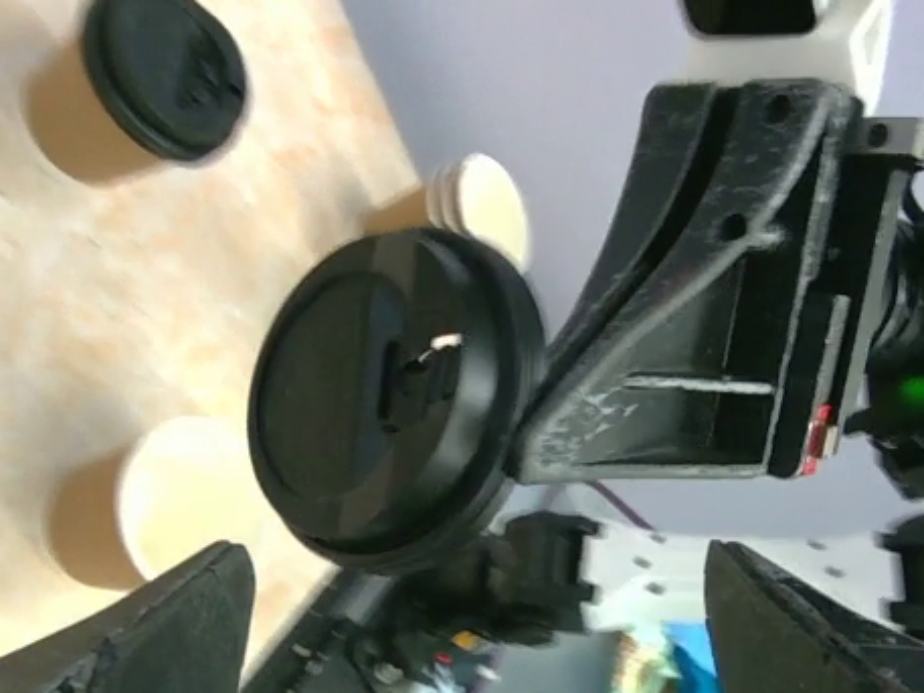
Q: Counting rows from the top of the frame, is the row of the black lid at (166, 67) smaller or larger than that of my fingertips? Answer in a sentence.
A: The row number is smaller for the black lid at (166, 67).
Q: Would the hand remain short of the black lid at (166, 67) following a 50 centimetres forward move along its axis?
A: no
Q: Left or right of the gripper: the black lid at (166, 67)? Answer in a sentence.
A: Compared with the jaws, the black lid at (166, 67) is off to the left.
